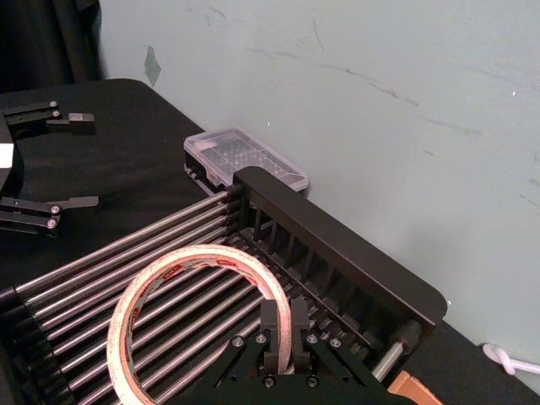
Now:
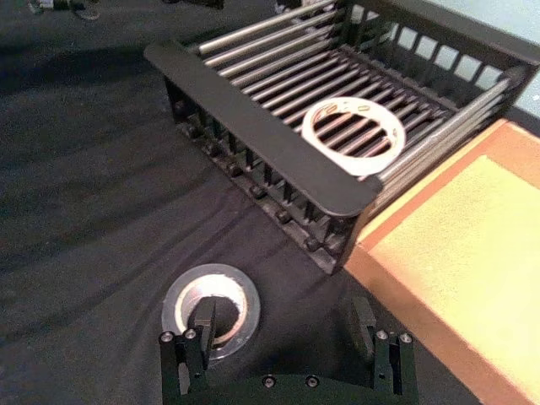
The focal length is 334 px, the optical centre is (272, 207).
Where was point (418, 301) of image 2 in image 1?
out of view
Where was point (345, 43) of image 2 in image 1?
[245, 227]
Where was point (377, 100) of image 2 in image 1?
hidden
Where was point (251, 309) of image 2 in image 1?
out of view
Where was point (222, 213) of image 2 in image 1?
out of view
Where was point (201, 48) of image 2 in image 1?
[18, 290]
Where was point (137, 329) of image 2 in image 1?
out of view
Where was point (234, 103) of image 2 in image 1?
out of view
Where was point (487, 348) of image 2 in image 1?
out of view
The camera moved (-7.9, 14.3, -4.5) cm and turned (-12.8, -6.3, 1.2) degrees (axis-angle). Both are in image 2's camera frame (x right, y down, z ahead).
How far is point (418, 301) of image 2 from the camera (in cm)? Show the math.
Same point in image 1: out of view, so can't triangulate
Depth by eye ≈ 19.6 cm
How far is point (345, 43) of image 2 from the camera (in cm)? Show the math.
Same point in image 1: (245, 227)
Lens distortion: small
Corrected for the turn = (245, 227) rotated by (12.8, 6.3, -1.2) degrees = (281, 152)
Shift in y = 152 - 43 = 109 px
Pixels from centre = 152 - 207 = -55 px
Depth = (focal length · move down - pixels from centre · move ahead) / shift = (334 · 14.3 - (-55) · (-4.5)) / 109 = (4776.2 - 247.5) / 109 = 4528.7 / 109 = 41.5 cm
